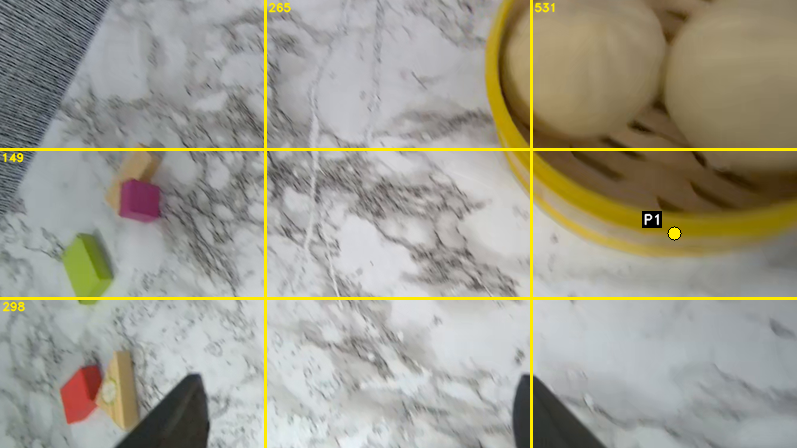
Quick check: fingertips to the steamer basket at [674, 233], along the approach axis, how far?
0.069 m
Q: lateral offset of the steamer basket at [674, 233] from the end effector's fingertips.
Right by 0.127 m
